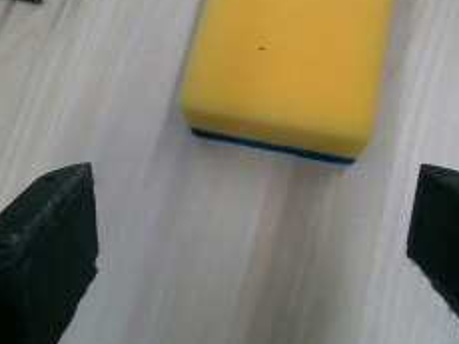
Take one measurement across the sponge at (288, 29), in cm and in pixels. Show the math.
Real size ~ 6.8 cm
Edge pixels: (201, 16), (384, 44)
Apparent size = sqrt((384 - 201)**2 + (44 - 16)**2) = 185 px
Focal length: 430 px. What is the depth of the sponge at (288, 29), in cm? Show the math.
Depth = focal length * real size / apparent size = 430 * 6.8 / 185 = 15.8 cm
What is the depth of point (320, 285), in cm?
16.7
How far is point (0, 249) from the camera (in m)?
0.07
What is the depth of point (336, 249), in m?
0.17
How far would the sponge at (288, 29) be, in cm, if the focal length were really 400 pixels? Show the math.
Depth = focal length * real size / apparent size = 400 * 6.8 / 185 = 14.7 cm
